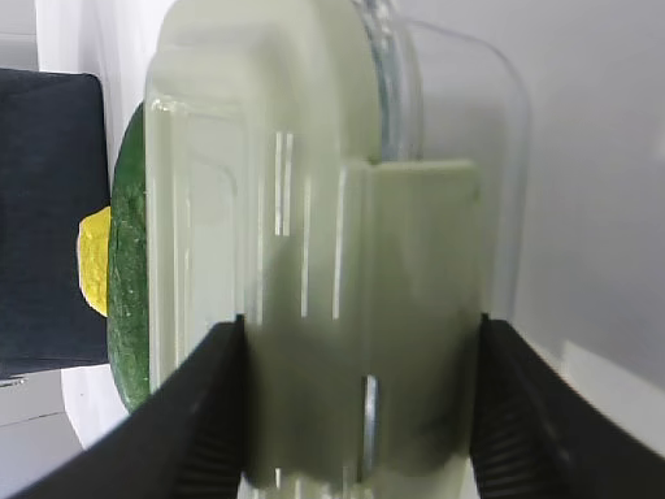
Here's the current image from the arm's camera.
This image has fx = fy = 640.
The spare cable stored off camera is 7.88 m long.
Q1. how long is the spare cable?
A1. The spare cable is 7.88 m long.

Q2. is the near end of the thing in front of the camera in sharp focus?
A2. No, the end nearest the camera looks soft and blurry.

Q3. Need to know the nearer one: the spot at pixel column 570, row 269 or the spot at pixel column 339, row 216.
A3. the spot at pixel column 339, row 216

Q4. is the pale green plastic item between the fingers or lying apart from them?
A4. It's between the dark gripper fingers.

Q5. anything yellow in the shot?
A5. Yes, at the left

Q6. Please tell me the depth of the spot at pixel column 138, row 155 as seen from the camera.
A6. 30.0 centimetres

